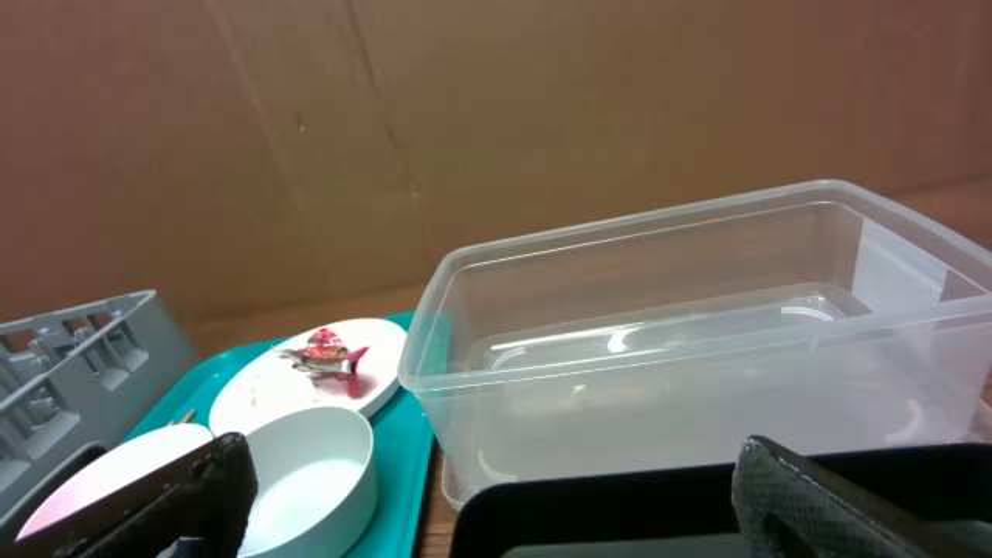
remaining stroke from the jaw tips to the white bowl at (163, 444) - 220 mm.
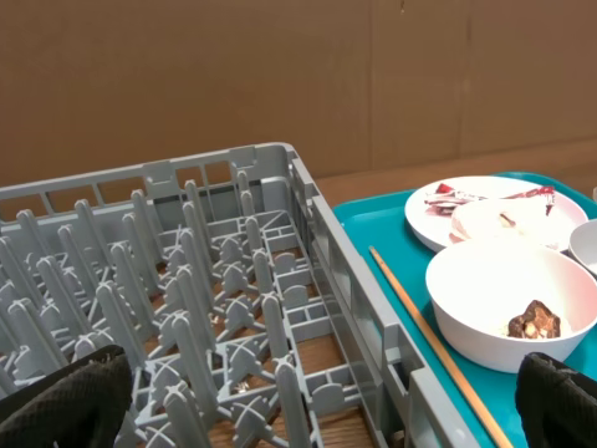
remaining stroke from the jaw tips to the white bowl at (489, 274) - 217 mm.
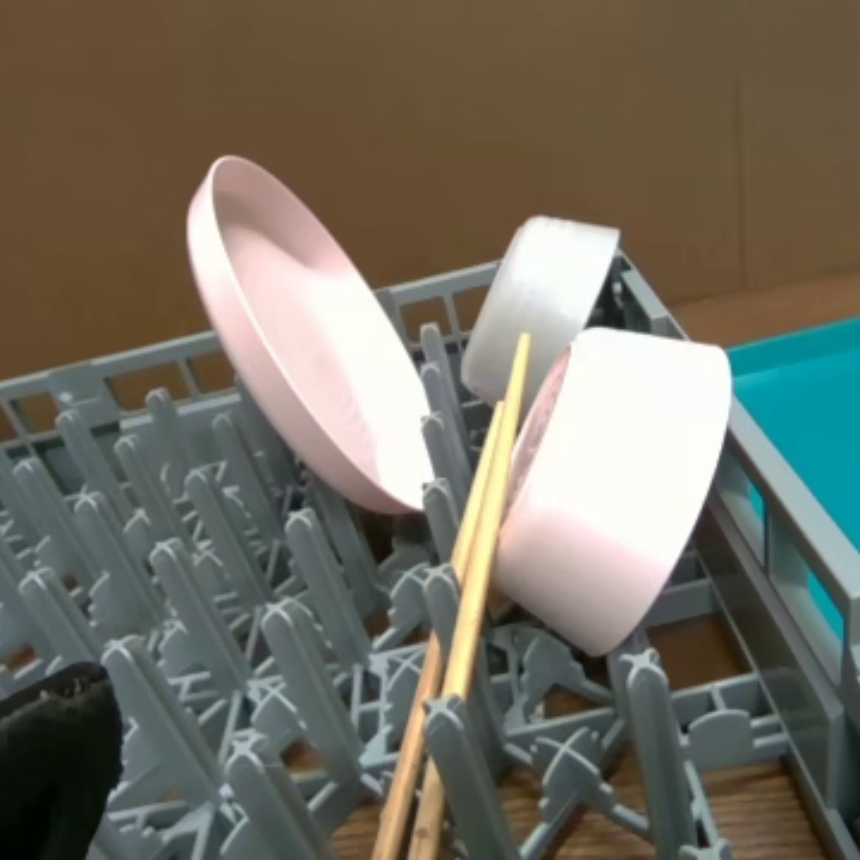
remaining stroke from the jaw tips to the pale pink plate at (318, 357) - 292 mm.
